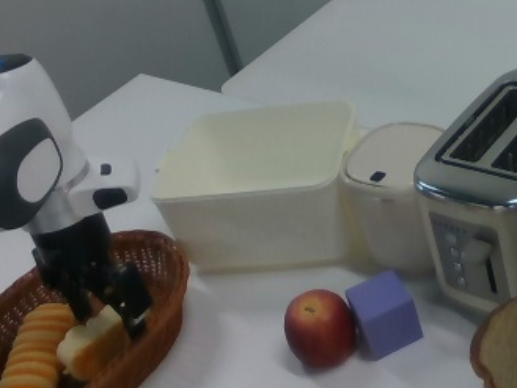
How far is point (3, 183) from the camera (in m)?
0.845
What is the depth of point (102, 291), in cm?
103.4
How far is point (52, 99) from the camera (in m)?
0.938
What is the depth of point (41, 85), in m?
0.925
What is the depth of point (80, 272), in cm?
103.9
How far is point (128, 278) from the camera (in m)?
1.014
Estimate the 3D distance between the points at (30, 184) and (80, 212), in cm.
11.3
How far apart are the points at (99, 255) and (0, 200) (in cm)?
19.0
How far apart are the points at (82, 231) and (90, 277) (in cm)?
6.6
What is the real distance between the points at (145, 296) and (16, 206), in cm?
22.1
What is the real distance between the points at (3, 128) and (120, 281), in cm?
22.2
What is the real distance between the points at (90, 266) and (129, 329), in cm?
8.7
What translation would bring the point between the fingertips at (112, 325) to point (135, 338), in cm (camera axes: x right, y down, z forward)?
3.6, 0.7, -3.4
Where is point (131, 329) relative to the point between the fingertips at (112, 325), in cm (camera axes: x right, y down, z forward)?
3.3, -0.6, -4.2
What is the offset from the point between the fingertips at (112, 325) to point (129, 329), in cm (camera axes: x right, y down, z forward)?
3.2, -0.6, -4.4
